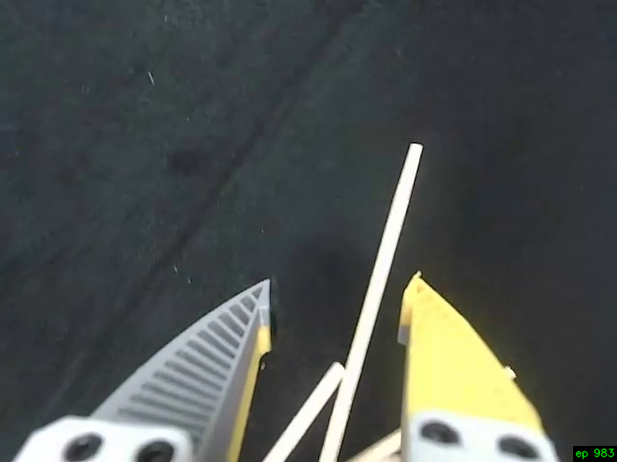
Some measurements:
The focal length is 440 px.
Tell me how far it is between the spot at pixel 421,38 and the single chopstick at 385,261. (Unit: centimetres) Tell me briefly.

approx 9.1 centimetres

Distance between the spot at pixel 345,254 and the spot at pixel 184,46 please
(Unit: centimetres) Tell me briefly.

About 9.8 centimetres.

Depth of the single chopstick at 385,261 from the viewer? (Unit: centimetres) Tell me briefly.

Somewhere near 17.7 centimetres.

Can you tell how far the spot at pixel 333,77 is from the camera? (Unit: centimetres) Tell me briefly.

Its depth is about 17.0 centimetres.

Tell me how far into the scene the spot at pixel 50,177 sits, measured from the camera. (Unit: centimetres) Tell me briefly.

15.2 centimetres or so.

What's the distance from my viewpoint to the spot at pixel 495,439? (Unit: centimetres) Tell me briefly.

Close to 7.3 centimetres.

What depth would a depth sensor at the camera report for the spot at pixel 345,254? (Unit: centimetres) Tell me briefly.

About 17.4 centimetres from the camera.

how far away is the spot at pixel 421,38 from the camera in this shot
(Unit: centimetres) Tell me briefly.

17.6 centimetres.

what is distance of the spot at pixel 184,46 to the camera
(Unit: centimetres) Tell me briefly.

About 15.9 centimetres.

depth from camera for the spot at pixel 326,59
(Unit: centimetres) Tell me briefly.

16.9 centimetres from the camera.

